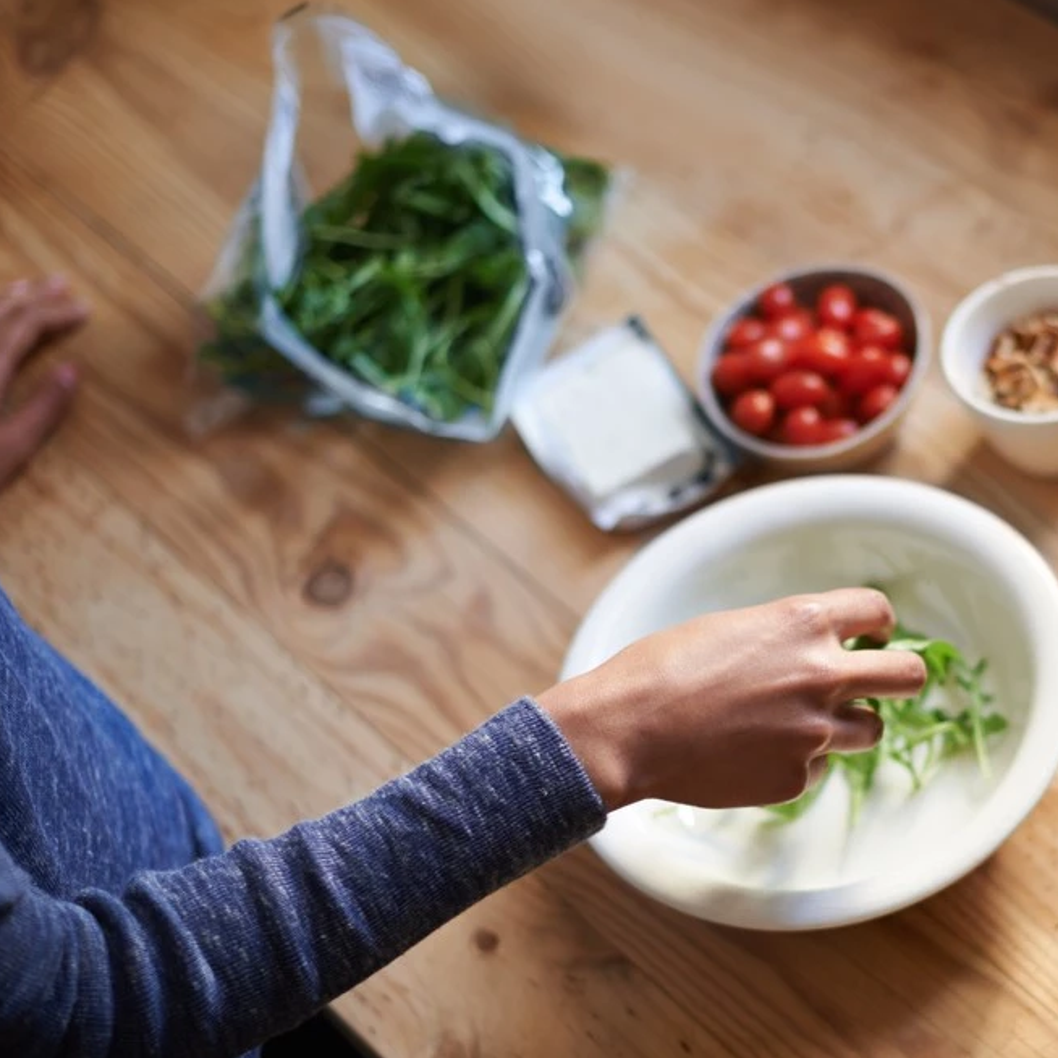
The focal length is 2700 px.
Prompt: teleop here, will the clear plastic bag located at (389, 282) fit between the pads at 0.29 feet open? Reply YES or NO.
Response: NO

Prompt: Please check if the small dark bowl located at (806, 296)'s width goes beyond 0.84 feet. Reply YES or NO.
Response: NO

